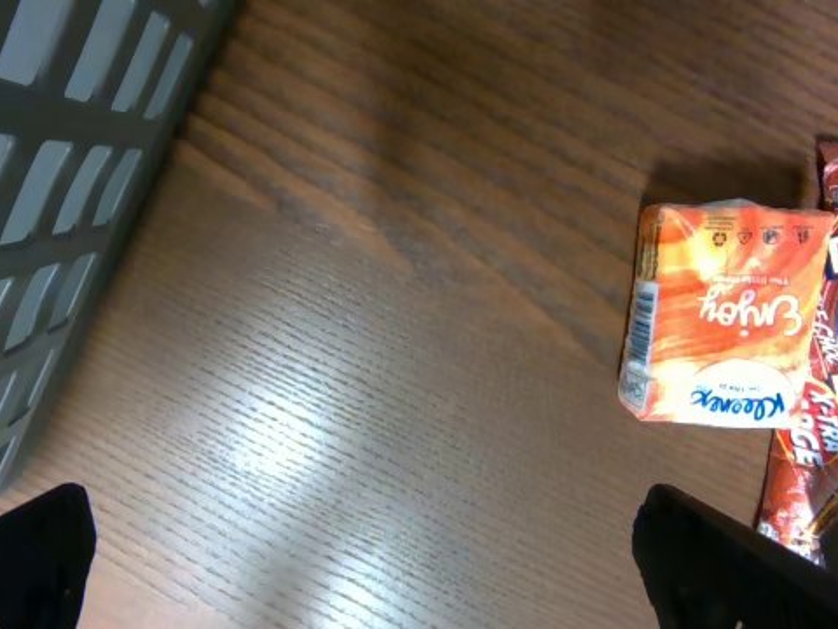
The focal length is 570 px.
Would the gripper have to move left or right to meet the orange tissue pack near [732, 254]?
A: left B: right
B
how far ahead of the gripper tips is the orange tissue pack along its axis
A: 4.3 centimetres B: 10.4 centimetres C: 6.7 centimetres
B
